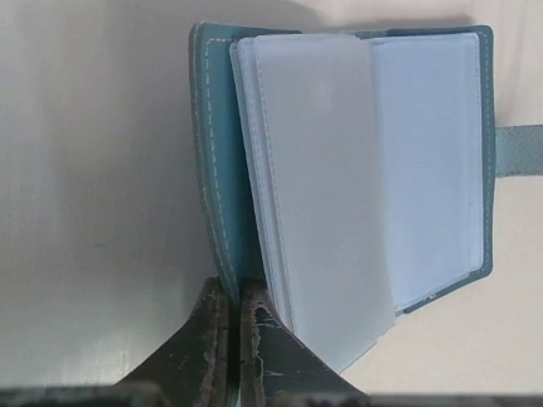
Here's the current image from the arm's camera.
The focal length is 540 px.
The distance between the camera and the surface at (389, 310) comes out to 17.1 cm.
Seen from the camera, the surface at (447, 189) lies at a depth of 20.0 cm.
The actual distance between the surface at (447, 189) and the surface at (389, 310) is close to 5.5 cm.
The surface at (507, 35) and the surface at (223, 68) differ in depth, and the closer of them is the surface at (223, 68).
The distance from the surface at (115, 114) to the surface at (507, 35) is 18.1 cm.
The depth at the surface at (271, 363) is 8.7 cm.
The image puts the surface at (209, 218) at a depth of 12.9 cm.
